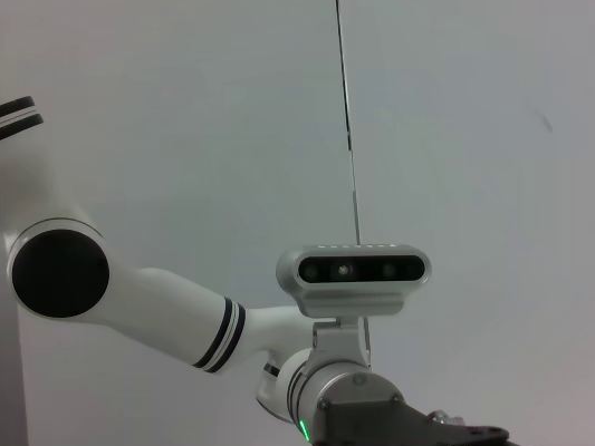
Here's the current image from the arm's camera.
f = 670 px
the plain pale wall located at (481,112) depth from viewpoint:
0.781 m
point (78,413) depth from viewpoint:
0.791 m
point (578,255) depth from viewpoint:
0.769 m
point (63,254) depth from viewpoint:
0.448 m
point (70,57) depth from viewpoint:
0.769 m
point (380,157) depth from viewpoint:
0.788 m
